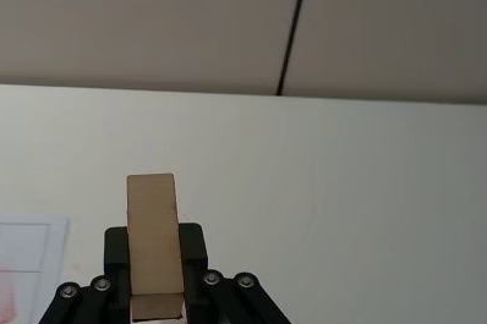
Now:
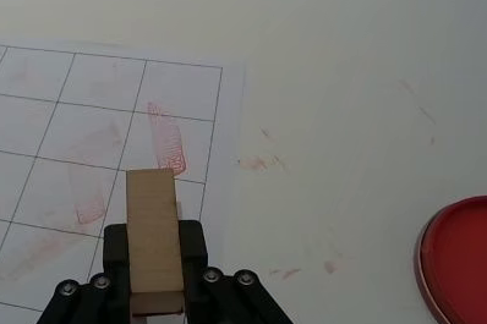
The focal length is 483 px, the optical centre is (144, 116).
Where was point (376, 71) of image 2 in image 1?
hidden
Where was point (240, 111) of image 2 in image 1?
[61, 260]
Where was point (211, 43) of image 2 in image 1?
[42, 203]
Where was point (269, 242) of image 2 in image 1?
out of view
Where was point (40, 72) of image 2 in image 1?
out of view
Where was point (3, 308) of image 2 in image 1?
out of view
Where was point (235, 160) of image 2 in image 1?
hidden
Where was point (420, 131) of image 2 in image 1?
hidden
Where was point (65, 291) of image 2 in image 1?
on the gripper
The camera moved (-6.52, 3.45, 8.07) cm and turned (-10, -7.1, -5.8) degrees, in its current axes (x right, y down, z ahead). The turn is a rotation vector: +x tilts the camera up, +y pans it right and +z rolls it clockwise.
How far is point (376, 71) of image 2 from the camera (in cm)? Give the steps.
Match in image 1: hidden, so can't triangulate
Depth by eye ≈ 23.8 cm
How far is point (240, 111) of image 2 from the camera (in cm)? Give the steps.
Match in image 1: (61, 260)
Lens distortion: small
Corrected for the turn = (61, 260) rotated by (10, 7.1, 5.8) degrees = (114, 165)
Parallax in x = 114 - 240 = -126 px
Pixels from centre = 114 - 144 = -30 px
Depth = (focal length · move right - pixels from centre · move ahead) / parallax = (483 · (-6.52) - (-30) · 8.07) / (-126) = (-3149.16 - (-242.1)) / (-126) = -2907.06 / (-126) = 23.1 cm
